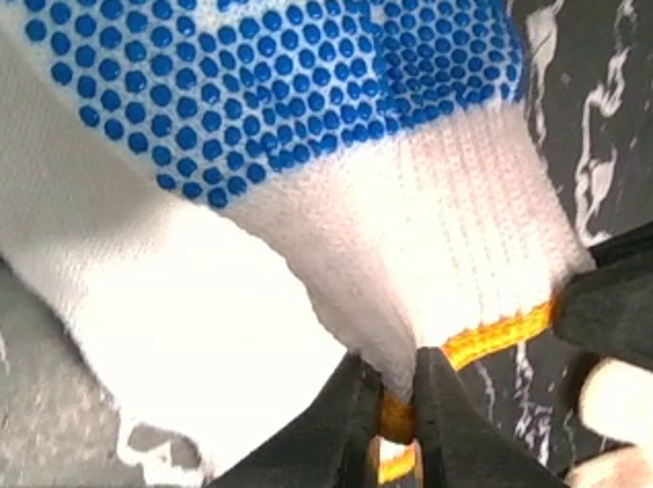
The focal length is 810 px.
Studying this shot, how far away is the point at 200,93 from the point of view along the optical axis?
0.127 metres

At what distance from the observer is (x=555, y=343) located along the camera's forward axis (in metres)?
0.285

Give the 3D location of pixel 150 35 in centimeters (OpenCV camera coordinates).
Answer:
(-2.6, -3.1, 12.5)

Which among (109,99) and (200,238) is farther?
(200,238)

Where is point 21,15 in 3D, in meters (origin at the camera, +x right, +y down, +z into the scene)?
(-0.045, -0.034, 0.124)

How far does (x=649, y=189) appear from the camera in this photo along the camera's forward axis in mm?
301

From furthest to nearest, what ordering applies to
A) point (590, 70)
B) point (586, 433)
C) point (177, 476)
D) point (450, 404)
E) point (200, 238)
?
point (586, 433) > point (590, 70) > point (177, 476) > point (200, 238) > point (450, 404)

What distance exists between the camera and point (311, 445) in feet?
0.310

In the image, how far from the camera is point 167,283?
181 mm

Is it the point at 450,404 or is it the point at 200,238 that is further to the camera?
the point at 200,238

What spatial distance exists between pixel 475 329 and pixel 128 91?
73 mm

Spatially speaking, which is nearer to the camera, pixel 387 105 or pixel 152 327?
pixel 387 105

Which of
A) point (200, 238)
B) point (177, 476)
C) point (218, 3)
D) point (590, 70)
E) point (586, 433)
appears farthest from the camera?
point (586, 433)

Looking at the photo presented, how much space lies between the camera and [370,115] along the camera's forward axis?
0.456ft

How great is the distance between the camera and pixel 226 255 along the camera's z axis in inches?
7.29

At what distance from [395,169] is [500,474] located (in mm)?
69

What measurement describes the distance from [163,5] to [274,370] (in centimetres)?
10.8

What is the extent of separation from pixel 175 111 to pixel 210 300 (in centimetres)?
7.1

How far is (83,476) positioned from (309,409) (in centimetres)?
9.9

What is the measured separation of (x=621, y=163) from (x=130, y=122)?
0.692 feet

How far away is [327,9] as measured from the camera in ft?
0.454

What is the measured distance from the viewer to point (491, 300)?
0.147 meters

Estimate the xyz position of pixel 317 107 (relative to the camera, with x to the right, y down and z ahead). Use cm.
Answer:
(-0.1, -2.3, 13.5)
